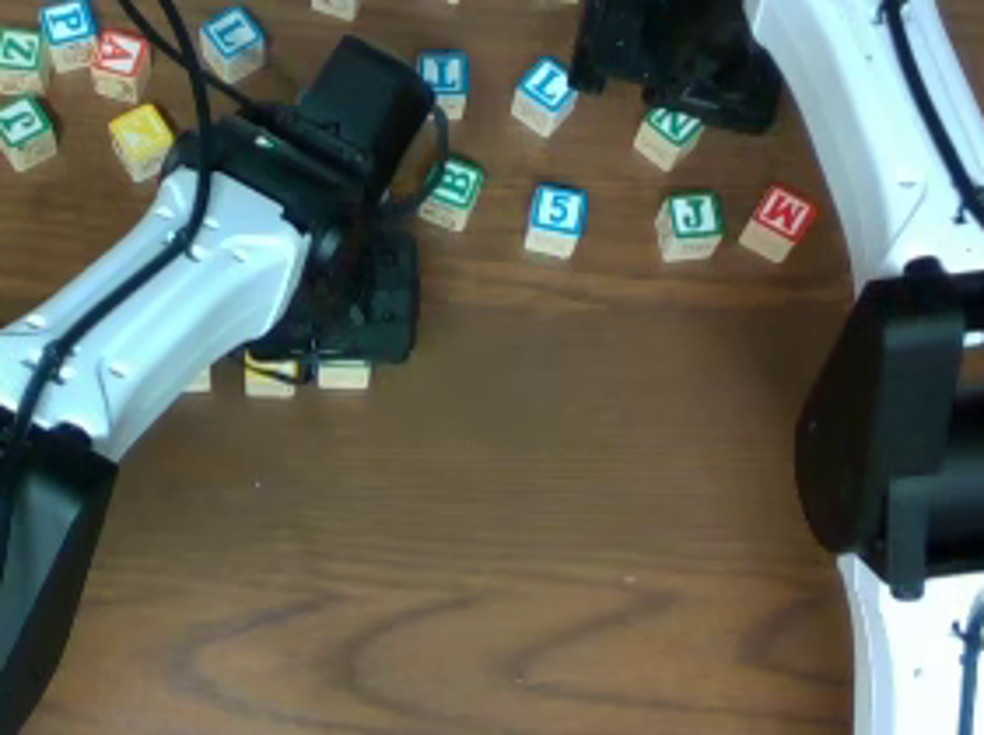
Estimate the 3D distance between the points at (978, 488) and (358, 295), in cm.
31.3
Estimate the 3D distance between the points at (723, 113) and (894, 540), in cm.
32.5
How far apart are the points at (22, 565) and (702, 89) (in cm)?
51.1
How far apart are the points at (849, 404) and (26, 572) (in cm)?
31.1
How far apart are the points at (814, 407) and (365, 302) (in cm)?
25.6
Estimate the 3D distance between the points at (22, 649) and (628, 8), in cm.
52.2
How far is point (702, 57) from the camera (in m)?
0.81
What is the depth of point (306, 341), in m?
0.83
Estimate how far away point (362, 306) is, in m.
0.81
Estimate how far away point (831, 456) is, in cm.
61.8
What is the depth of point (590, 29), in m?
0.87
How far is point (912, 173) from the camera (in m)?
0.59
